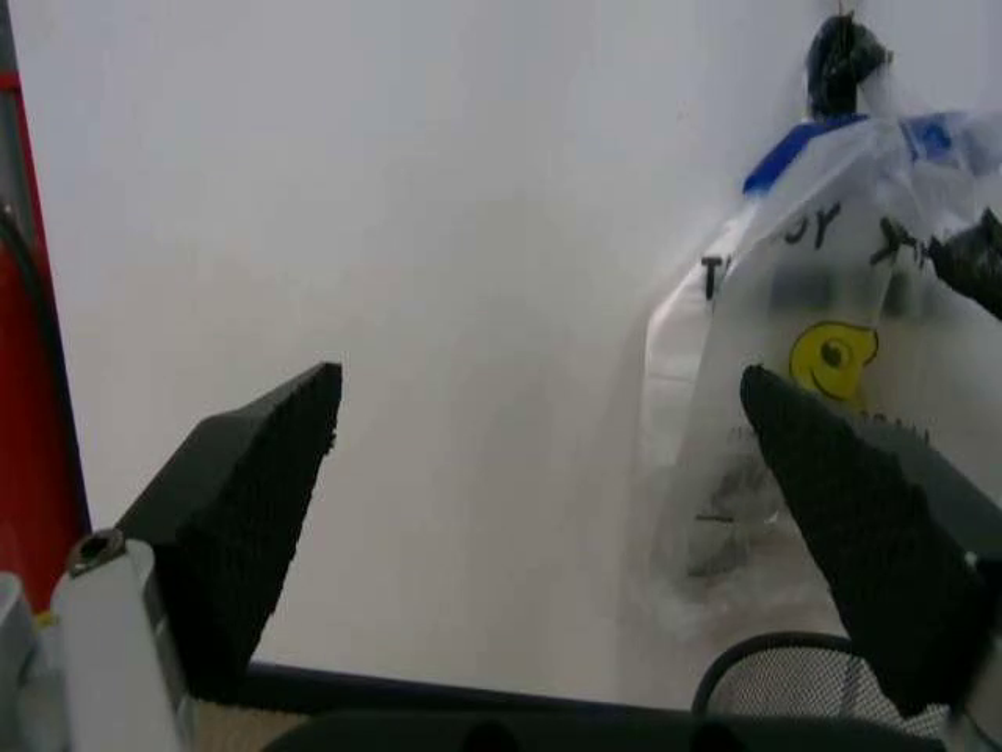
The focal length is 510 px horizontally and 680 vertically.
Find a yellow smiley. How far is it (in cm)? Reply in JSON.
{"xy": [830, 356], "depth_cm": 45.6}
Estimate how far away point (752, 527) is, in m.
0.484
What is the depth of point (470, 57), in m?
0.474
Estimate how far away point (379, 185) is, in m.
0.501
